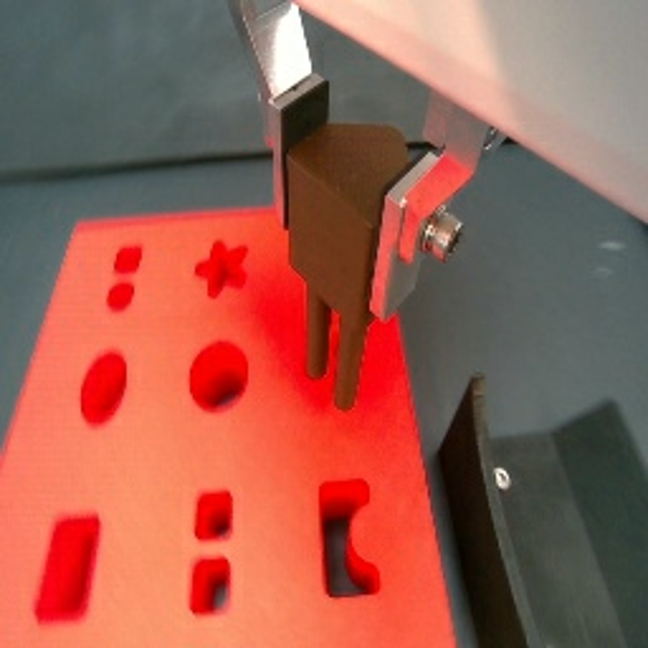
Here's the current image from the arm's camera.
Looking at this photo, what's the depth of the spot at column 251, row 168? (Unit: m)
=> 0.404 meters
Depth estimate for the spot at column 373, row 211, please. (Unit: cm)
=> 12.1 centimeters
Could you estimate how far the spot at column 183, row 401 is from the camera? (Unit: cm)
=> 23.2 centimeters
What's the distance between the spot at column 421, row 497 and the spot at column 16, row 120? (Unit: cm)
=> 45.2 centimeters
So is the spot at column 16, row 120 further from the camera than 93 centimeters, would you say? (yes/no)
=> no
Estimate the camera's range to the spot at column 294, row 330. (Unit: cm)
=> 25.3 centimeters
